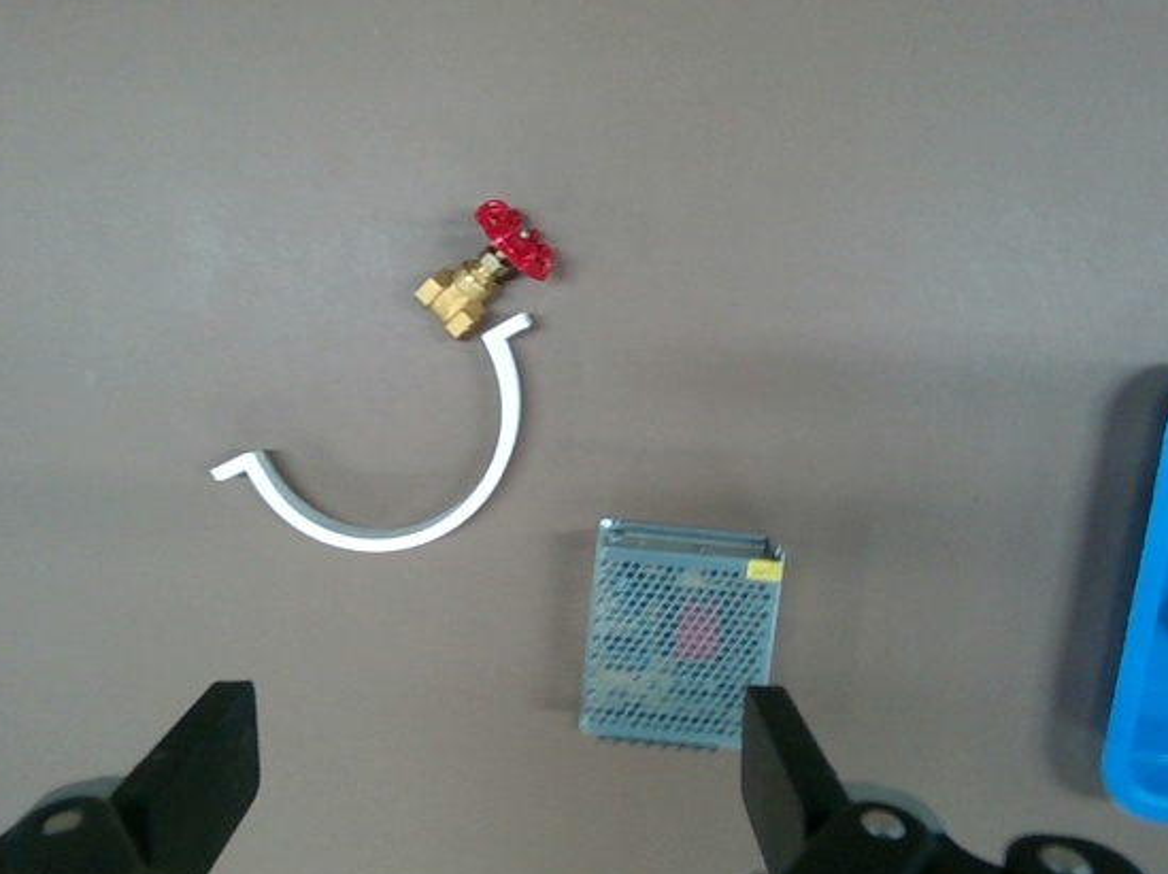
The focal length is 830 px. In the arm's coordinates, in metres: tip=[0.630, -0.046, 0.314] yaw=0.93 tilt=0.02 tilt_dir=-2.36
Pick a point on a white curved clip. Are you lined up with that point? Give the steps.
White curved clip: pixel (320, 526)
Going straight down, the gripper lands at: (546, 477)
Gap right in the picture ≈ -0.129 m
Gap up in the picture ≈ -0.023 m
Picture right, in the arm's axes = (cos(yaw), sin(yaw)) = (cos(0.93), sin(0.93)) = (0.598, 0.802)
Picture up, in the arm's axes = (-sin(yaw), cos(yaw)) = (-0.802, 0.598)
Move = gap right × picture right + gap up × picture up = -0.129 × (0.598, 0.802) + (-0.023) × (-0.802, 0.598) = (-0.059, -0.117) m
New position = tip + move = (0.630, -0.046) + (-0.059, -0.117) = (0.571, -0.163) m
Length of the move = √((-0.059)² + (-0.117)²) = 0.131 m
Lined up (within 0.02 m)? 0.131 ≥ 0.02, so no
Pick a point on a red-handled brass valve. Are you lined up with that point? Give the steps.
Red-handled brass valve: pixel (456, 292)
Going straight down, the gripper lands at: (546, 477)
Gap right in the picture ≈ -0.046 m
Gap up in the picture ≈ 0.107 m
Picture right, in the arm's axes = (cos(yaw), sin(yaw)) = (cos(0.93), sin(0.93)) = (0.598, 0.802)
Picture up, in the arm's axes = (-sin(yaw), cos(yaw)) = (-0.802, 0.598)
Move = gap right × picture right + gap up × picture up = -0.046 × (0.598, 0.802) + 0.107 × (-0.802, 0.598) = (-0.113, 0.027) m
New position = tip + move = (0.630, -0.046) + (-0.113, 0.027) = (0.517, -0.019) m
Length of the move = √((-0.113)² + 0.027²) = 0.116 m
Lined up (within 0.02 m)? 0.116 ≥ 0.02, so no
